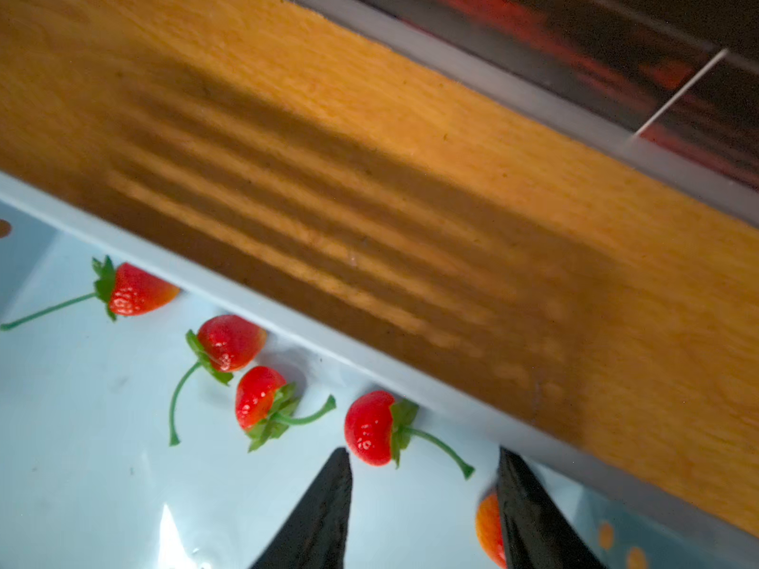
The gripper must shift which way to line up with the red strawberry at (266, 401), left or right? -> left
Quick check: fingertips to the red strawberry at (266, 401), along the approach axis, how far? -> 4.0 cm
